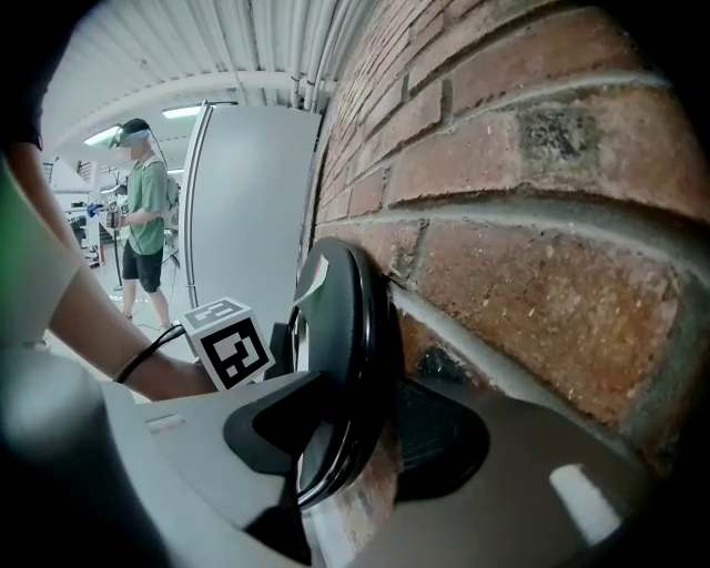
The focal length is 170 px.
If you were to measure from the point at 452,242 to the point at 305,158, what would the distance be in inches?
29.92

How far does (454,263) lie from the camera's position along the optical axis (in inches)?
2.99

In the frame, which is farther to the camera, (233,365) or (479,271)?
(233,365)

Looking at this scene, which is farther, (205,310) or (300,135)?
(300,135)

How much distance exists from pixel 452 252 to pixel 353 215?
0.183 metres

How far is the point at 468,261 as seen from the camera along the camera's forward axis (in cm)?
6.8

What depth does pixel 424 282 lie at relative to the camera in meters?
0.096

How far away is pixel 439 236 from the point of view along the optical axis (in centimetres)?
8.5

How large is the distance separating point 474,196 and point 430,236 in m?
0.033

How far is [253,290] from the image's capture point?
690 millimetres

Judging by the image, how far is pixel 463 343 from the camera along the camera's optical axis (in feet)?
0.220

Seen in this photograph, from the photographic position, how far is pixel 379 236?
0.499ft

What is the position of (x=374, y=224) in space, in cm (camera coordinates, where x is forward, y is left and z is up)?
(16.4, -2.0, 6.4)

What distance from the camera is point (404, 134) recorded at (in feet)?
0.371

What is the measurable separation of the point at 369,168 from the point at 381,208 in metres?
0.076

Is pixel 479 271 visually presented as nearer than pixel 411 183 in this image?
Yes

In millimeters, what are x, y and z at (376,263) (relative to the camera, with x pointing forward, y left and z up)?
(152, -20, 22)
